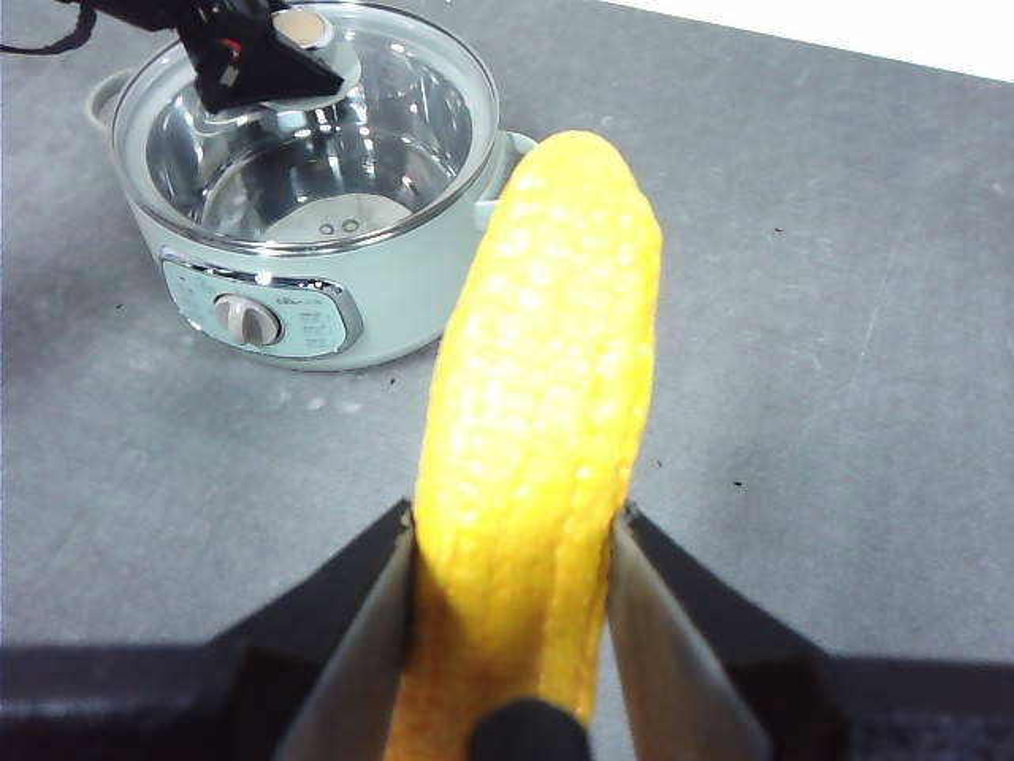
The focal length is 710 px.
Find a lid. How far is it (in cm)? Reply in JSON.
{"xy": [279, 178], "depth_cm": 55.2}
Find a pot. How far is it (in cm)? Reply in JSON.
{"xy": [244, 221], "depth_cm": 53.8}
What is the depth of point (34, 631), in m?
0.41
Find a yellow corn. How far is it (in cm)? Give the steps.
Pixel: (541, 395)
Opposite edges: (425, 437), (630, 468)
Size in the image = √((630 - 425)² + (468 - 437)²) = 207 px
True size ≈ 3.3 cm
Depth = focal length · true size / size in the image = 710 · 3.3 / 207 = 11.3 cm
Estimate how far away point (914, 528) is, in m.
0.47
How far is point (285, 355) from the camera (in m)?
0.46
